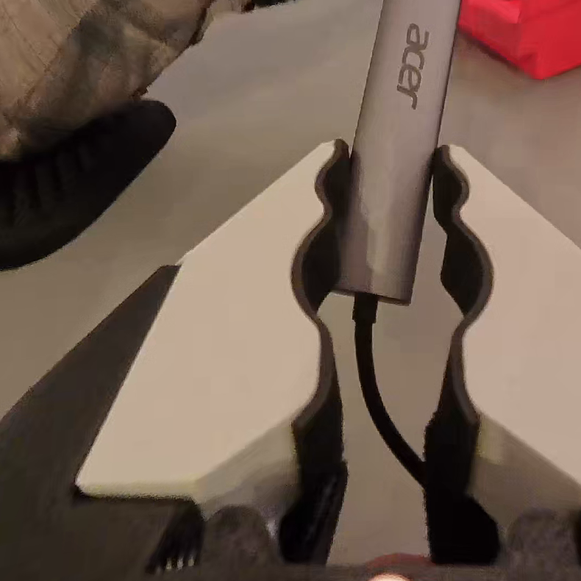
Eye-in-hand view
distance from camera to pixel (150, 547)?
6.5 centimeters.
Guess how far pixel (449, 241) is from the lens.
10.1 centimeters.
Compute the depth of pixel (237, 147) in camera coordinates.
43.0 centimeters.
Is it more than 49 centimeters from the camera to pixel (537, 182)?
Nope.
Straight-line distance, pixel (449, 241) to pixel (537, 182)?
24.1 centimeters.
